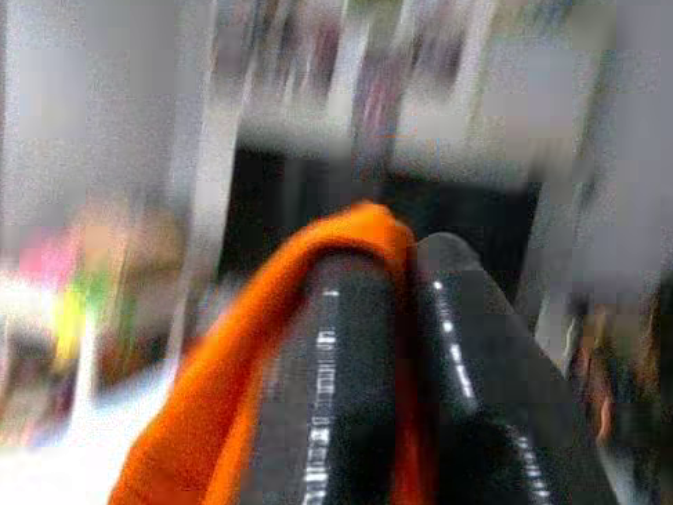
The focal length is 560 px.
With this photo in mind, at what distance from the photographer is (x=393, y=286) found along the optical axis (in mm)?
74

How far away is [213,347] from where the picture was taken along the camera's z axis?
0.279ft

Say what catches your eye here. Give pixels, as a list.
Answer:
- orange shirt (214, 427)

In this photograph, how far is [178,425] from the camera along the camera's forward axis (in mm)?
86

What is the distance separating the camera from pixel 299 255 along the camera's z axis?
81 mm

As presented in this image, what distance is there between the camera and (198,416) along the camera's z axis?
0.085 metres
